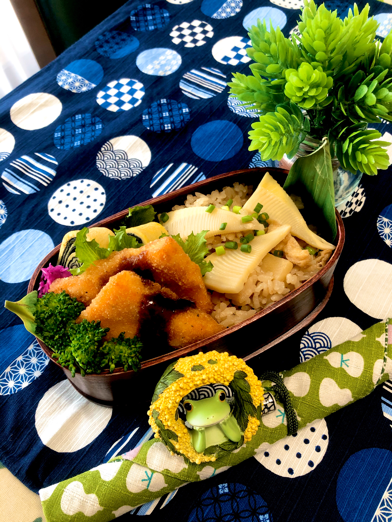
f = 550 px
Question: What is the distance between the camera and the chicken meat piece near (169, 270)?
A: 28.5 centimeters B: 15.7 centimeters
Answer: A

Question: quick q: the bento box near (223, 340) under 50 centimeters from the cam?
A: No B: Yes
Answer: B

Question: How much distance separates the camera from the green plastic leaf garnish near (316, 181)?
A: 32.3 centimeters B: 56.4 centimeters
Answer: A

